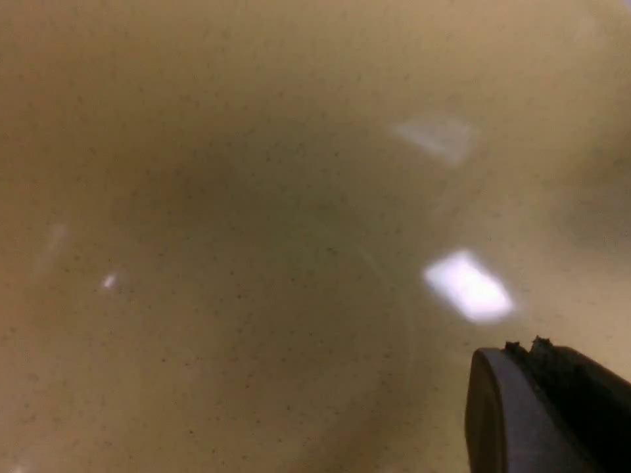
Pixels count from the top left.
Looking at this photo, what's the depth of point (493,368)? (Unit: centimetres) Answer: 10.7 centimetres
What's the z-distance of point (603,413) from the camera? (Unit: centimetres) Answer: 9.3 centimetres
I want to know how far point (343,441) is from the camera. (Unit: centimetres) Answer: 21.1 centimetres
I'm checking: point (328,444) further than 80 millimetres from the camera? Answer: yes
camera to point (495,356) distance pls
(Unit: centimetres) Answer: 11.1 centimetres
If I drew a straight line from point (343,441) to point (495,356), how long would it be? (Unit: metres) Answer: 0.114 metres
